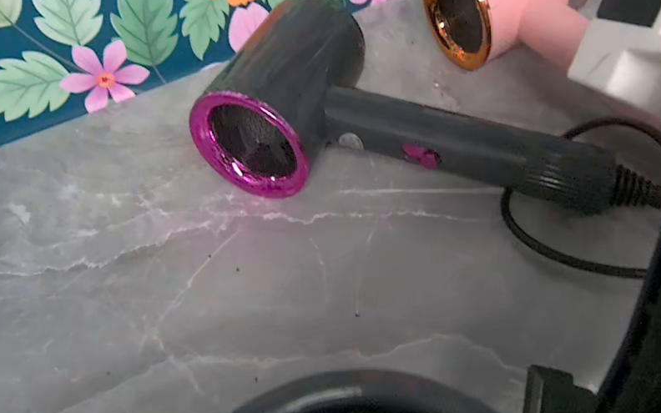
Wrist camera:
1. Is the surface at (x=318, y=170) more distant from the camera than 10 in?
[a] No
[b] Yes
b
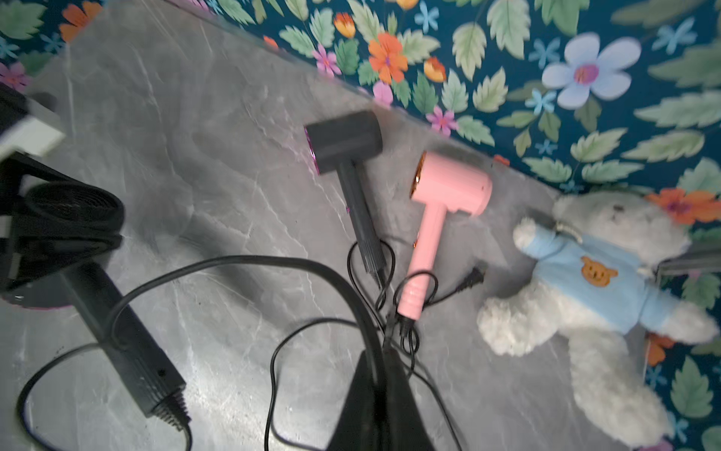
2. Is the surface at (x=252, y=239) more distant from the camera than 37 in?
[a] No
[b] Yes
a
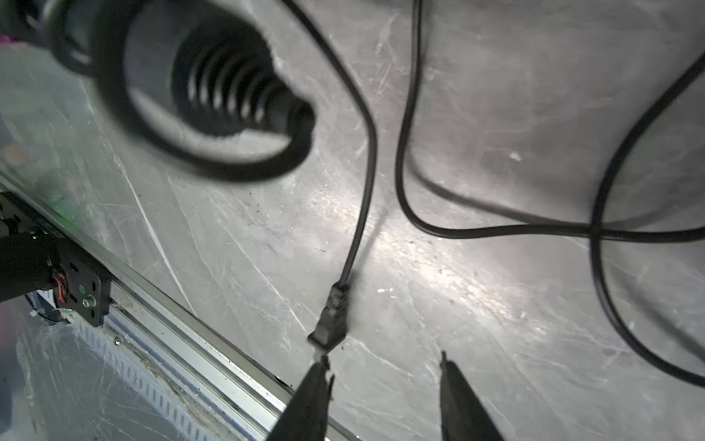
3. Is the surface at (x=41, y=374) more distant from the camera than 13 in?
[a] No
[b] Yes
b
